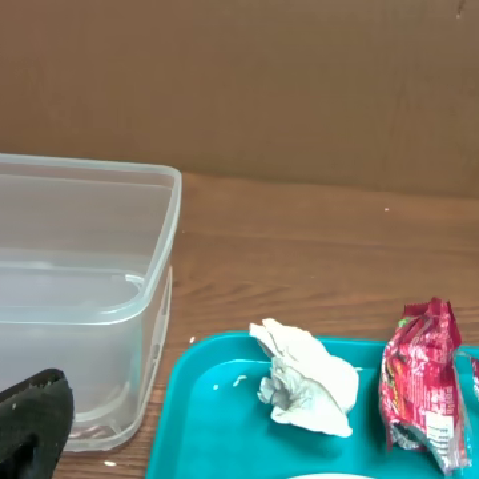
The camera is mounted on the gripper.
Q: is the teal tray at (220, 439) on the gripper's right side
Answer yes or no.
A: No
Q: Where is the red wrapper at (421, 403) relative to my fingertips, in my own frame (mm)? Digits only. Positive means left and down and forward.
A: (-93, 148, 136)
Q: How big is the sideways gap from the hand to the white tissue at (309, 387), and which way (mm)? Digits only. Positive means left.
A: -18
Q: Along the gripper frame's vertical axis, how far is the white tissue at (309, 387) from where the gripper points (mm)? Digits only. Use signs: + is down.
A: 121
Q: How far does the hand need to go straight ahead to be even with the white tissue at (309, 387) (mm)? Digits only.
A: 123
